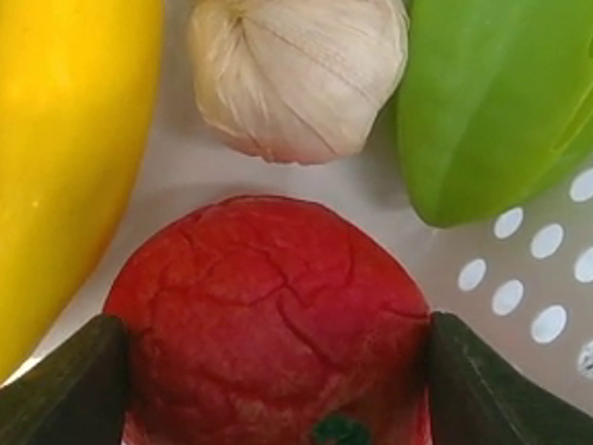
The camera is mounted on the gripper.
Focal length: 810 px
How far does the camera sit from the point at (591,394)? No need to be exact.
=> Looks like 14 cm.
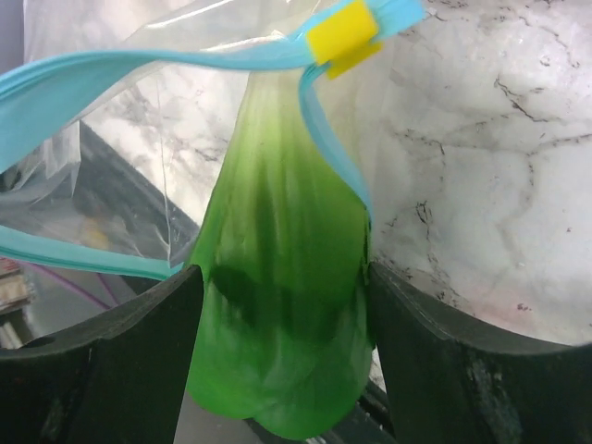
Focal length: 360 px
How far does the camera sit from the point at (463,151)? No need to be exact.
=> Looks like 18 cm.
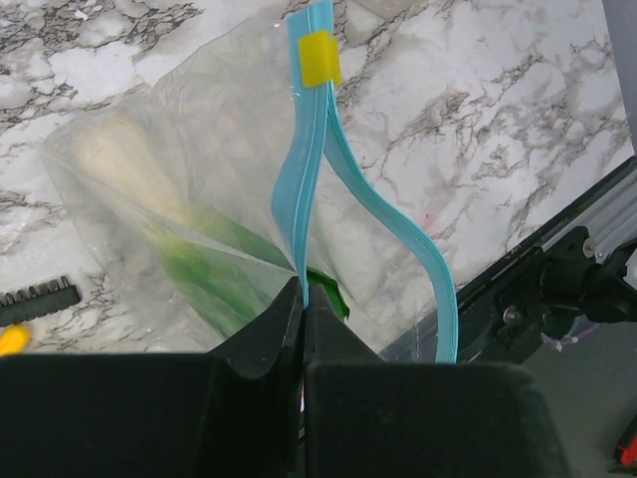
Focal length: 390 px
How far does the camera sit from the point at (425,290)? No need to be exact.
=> Looks like 46 cm.
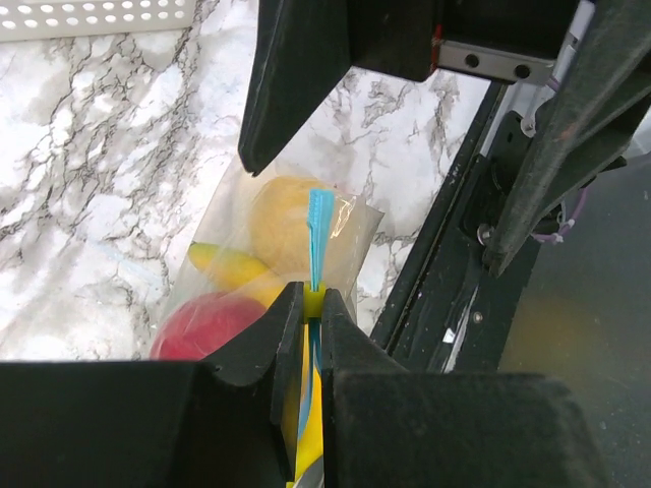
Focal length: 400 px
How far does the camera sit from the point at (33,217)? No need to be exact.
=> Looks like 31 cm.
